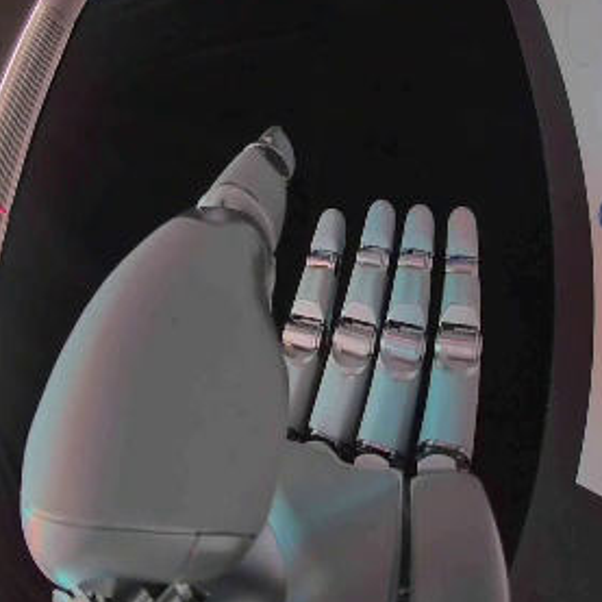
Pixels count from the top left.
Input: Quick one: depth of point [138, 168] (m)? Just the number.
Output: 0.766
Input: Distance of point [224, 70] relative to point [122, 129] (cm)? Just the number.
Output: 40.1
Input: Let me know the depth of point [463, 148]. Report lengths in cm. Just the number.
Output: 57.2
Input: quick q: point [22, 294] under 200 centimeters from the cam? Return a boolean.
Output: True
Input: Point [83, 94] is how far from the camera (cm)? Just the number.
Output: 89.3
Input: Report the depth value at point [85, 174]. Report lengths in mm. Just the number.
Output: 826
